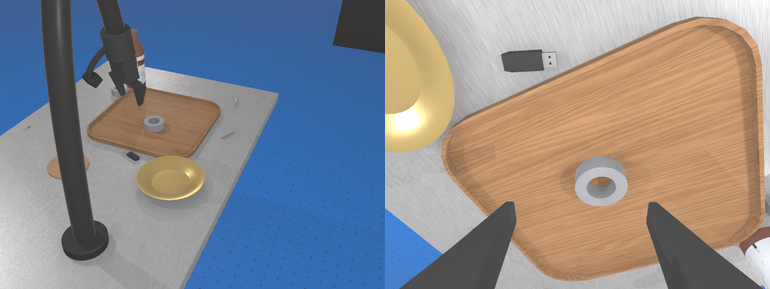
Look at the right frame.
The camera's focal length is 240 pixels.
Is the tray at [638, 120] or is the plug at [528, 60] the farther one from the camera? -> the tray
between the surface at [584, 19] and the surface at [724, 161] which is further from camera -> the surface at [724, 161]
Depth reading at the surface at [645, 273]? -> 0.390 m
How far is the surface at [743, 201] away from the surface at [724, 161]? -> 0.077 m
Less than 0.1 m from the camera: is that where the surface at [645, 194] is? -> no
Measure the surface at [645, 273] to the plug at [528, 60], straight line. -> 0.374 m
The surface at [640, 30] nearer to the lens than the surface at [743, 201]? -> yes
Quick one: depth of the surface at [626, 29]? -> 0.193 m
